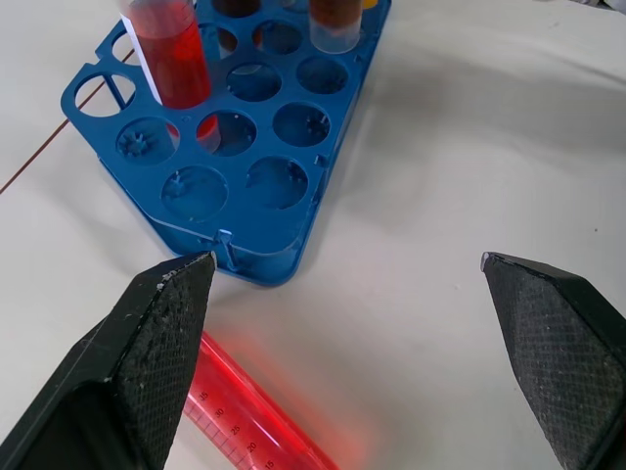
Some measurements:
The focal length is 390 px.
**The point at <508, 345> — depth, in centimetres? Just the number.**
9.0

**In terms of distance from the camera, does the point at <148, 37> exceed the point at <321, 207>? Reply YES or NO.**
NO

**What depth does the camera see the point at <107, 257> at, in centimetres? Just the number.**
20.2

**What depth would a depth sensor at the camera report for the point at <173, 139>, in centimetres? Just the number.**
19.8

